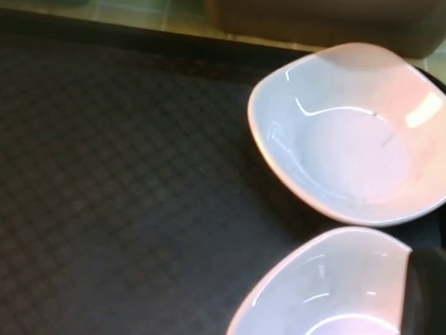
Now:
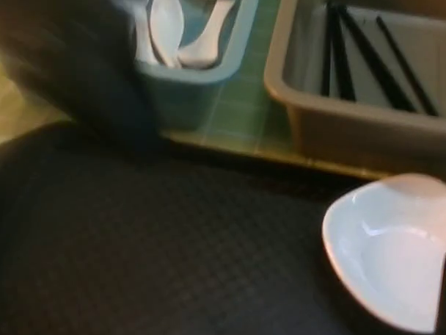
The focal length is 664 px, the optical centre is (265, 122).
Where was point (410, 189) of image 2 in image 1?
[351, 61]
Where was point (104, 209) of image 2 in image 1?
out of view
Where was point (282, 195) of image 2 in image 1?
[198, 77]
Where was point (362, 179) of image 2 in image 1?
[293, 53]
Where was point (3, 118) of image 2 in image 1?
out of view
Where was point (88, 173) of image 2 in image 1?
out of view
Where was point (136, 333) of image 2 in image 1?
[14, 254]
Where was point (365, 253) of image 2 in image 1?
[301, 138]
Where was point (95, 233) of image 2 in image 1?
out of view
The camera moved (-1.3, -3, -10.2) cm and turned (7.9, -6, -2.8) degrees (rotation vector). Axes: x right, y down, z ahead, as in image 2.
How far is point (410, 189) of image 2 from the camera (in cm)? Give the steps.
Same point in image 1: (351, 61)
Lens distortion: small
With the camera's turn undone = (351, 61) rotated by (-7.9, 6, 2.8) degrees = (423, 159)
Shift in y = 159 - 189 = -30 px
Pixels from centre = 159 - 122 = 37 px
Depth = (focal length · move down - pixels from centre · move ahead) / shift = (664 · (-3) - 37 · (-10.2)) / (-30) = (-1992 - (-377.4)) / (-30) = -1614.6 / (-30) = 53.8 cm
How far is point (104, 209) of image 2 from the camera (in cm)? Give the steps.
Same point in image 1: out of view, so can't triangulate
Depth ≈ 54.2 cm
